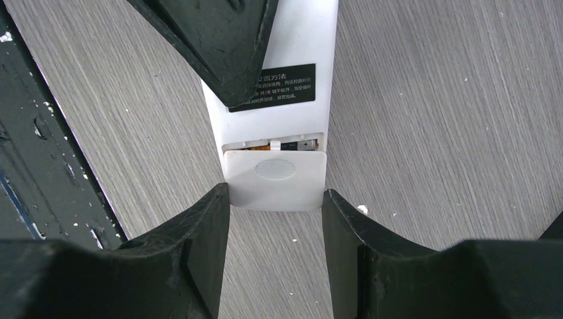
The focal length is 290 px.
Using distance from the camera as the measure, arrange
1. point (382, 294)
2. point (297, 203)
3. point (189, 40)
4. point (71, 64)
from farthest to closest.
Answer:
1. point (71, 64)
2. point (297, 203)
3. point (189, 40)
4. point (382, 294)

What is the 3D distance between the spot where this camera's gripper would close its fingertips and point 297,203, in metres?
0.012

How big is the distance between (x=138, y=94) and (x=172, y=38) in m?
0.153

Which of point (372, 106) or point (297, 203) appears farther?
point (372, 106)

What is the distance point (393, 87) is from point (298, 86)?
0.138m

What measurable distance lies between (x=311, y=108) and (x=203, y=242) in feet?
0.232

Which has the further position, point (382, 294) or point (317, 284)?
point (317, 284)

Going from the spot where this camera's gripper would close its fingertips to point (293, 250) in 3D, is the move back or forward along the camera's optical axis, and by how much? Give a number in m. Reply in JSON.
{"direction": "forward", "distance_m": 0.094}

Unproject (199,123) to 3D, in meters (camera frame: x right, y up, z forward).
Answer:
(-0.065, 0.029, 0.225)

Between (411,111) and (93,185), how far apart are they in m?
0.262

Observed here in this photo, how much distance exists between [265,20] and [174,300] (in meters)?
0.085

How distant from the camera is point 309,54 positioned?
0.362ft

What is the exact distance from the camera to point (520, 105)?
231mm

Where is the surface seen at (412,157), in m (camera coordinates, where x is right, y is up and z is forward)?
(0.106, 0.002, 0.235)

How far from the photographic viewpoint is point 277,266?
9.64 inches

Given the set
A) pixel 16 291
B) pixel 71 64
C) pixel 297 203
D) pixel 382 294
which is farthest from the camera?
pixel 71 64

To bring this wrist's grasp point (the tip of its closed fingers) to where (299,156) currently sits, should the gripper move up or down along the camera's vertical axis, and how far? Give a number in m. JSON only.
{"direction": "up", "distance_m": 0.019}

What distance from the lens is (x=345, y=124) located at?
0.750 ft

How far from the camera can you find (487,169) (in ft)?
0.781

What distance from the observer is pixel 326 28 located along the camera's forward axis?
105 millimetres

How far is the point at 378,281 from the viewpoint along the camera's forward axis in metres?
0.060

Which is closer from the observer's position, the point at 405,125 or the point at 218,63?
the point at 218,63

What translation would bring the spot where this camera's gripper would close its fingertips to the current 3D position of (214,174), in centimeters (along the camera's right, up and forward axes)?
(-5.2, 0.6, 8.1)

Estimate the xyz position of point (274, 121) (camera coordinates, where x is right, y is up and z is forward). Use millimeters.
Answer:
(-4, 17, 127)

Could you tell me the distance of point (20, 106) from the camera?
21.7cm

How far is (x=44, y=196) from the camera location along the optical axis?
0.748 ft
